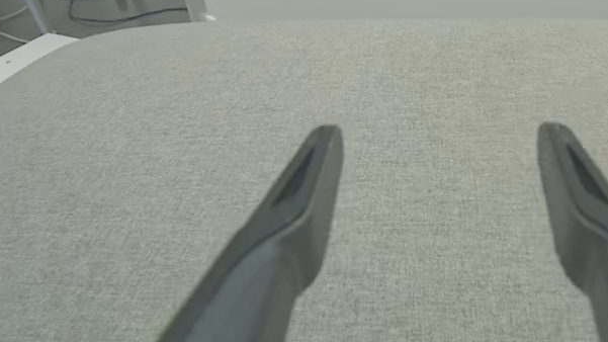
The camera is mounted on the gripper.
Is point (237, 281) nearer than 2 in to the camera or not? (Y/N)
N
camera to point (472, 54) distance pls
The camera is 339 mm from point (472, 54).
